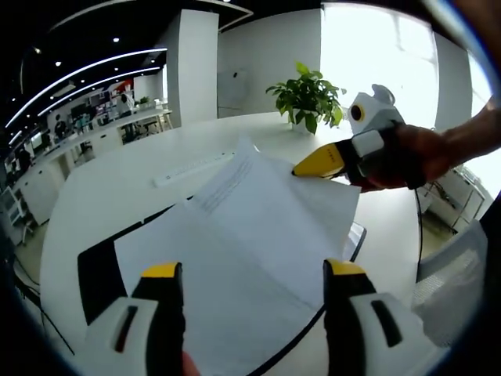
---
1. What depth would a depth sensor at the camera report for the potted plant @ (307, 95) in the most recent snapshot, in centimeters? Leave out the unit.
65.3
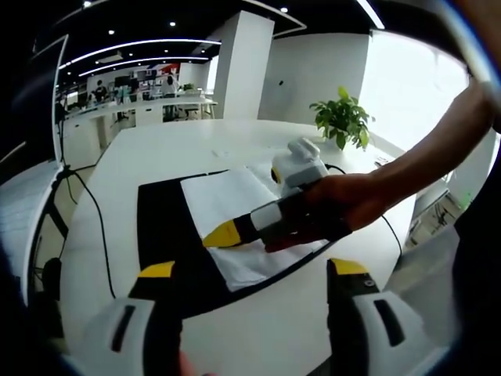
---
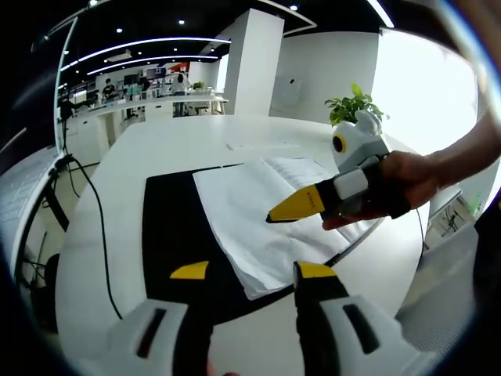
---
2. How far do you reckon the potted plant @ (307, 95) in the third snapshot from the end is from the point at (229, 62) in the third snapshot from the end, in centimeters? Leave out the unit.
309.4
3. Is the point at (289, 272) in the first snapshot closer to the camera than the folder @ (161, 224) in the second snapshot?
yes
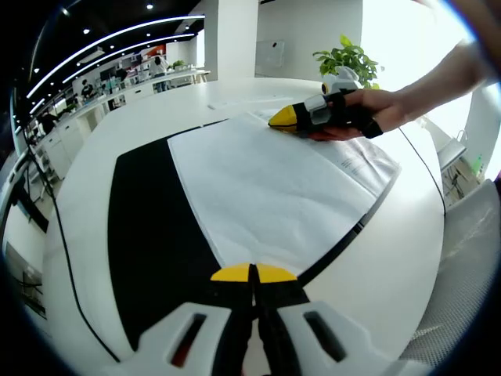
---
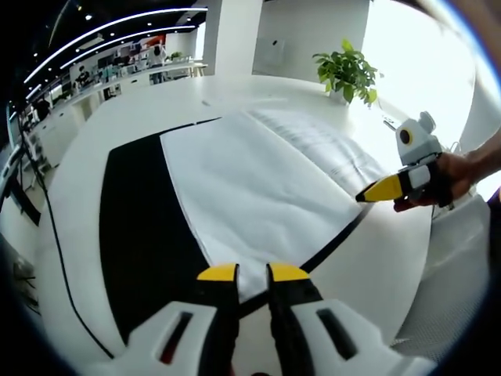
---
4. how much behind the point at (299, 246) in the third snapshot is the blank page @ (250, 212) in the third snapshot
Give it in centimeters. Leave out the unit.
5.2
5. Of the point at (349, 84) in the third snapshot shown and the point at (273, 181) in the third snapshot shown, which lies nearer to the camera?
point at (273, 181) in the third snapshot shown
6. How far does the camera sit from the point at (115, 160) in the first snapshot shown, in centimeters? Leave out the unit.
52.9
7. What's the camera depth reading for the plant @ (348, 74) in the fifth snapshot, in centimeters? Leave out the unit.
56.7
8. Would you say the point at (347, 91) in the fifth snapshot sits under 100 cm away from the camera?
yes
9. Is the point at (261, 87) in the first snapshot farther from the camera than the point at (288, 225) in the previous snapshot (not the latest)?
yes
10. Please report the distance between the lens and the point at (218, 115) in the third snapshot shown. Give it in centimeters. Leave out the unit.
96.5
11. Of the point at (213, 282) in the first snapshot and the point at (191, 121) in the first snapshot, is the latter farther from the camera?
yes
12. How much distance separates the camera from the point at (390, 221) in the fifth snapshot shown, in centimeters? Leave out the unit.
18.2
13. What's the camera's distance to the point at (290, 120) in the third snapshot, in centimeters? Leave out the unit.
117.2
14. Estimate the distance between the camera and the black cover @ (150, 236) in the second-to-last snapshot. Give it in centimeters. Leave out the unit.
13.5
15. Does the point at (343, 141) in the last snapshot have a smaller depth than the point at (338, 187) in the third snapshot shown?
no
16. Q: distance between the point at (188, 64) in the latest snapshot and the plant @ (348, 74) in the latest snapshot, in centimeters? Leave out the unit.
260.3
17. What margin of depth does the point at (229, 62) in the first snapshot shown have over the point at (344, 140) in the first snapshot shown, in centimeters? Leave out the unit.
256.4
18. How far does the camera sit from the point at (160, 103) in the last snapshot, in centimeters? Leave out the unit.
40.9
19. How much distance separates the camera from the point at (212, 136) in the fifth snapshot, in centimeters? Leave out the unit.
26.6
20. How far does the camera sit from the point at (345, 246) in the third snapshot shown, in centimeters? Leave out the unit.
22.7
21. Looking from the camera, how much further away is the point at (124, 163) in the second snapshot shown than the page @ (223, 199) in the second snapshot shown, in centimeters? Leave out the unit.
7.0
